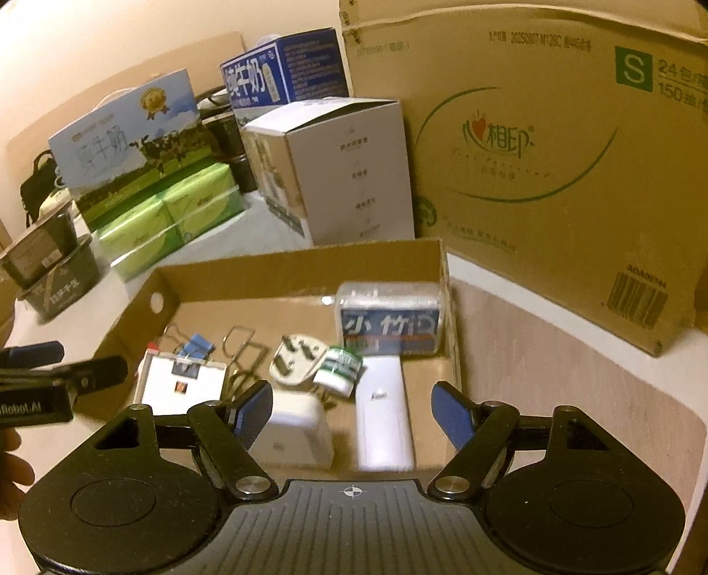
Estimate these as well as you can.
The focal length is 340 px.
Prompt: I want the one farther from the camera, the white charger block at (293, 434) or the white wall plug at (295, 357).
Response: white wall plug

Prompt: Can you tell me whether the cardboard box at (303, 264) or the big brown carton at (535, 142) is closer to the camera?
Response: big brown carton

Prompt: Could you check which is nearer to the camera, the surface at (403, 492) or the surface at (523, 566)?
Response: surface at (523, 566)

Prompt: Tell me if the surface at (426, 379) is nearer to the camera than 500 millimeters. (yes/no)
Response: yes

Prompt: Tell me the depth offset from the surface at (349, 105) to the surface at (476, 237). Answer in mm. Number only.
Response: 61

